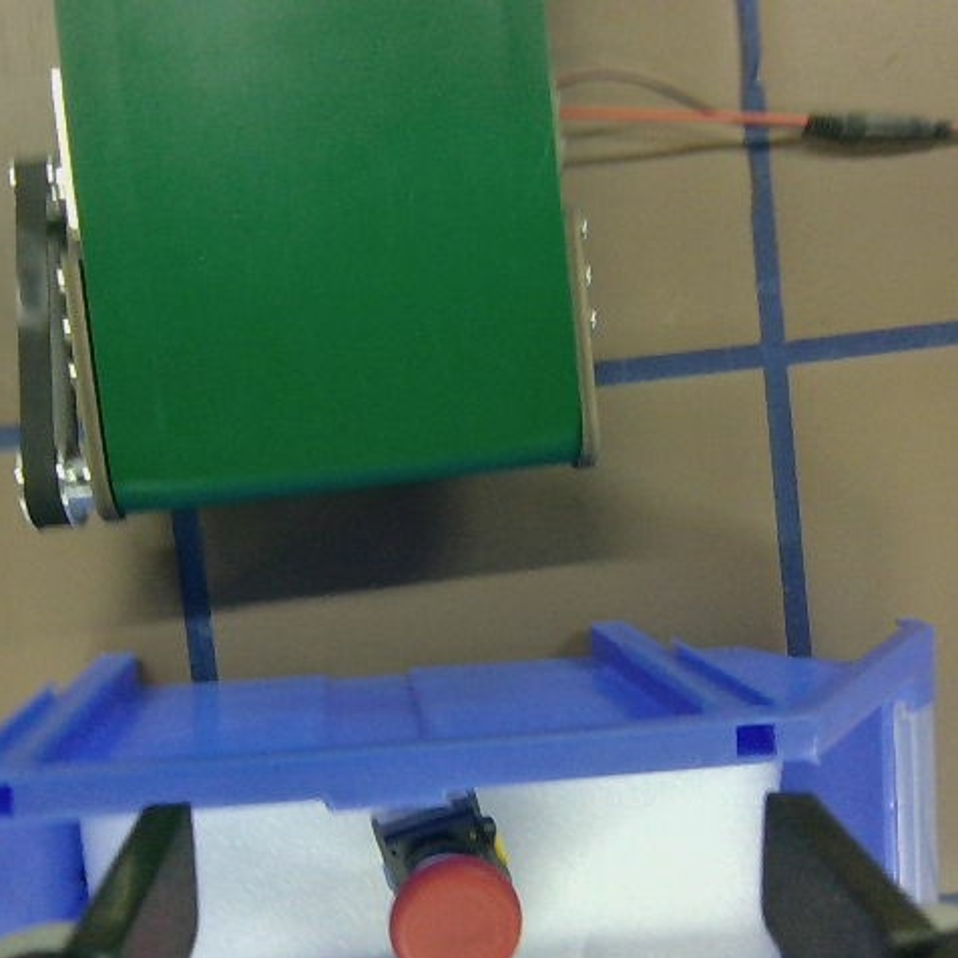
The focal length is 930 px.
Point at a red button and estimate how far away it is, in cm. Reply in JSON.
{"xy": [454, 914], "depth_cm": 27.8}
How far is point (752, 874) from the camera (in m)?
0.361
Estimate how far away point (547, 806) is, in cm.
35.6
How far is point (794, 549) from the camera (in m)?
0.375
